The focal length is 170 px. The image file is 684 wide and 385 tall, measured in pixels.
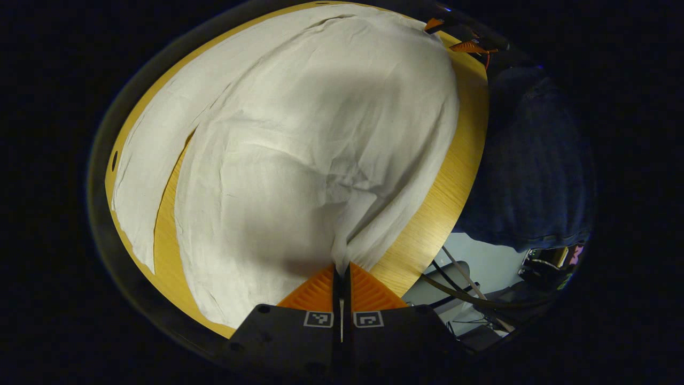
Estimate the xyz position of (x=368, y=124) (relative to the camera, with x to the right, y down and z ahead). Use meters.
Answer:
(0.025, -0.072, 0.140)

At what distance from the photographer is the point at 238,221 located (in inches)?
5.17

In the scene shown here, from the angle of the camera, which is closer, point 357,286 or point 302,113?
point 357,286

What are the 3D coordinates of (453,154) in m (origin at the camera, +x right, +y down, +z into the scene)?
(0.121, -0.050, 0.150)

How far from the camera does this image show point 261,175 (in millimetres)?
133

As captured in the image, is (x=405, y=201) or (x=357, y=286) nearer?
(x=357, y=286)

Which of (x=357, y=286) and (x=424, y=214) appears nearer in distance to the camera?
(x=357, y=286)

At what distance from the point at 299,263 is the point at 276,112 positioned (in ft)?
0.511

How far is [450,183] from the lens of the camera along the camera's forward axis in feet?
0.496

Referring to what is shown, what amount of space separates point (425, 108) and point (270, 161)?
0.166 m

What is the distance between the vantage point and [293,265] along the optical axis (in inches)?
5.30

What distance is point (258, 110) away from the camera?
0.130 metres

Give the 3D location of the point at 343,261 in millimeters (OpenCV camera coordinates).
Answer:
(2, 62, 131)

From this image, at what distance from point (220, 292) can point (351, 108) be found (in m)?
0.265

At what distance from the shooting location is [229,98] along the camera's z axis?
12.3 cm

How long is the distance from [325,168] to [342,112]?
63 millimetres

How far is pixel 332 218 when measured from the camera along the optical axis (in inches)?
5.42

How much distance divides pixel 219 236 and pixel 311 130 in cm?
14.1

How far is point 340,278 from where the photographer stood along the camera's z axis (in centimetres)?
11.6

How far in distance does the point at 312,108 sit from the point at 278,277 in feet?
0.585

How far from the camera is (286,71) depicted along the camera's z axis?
12.8 cm
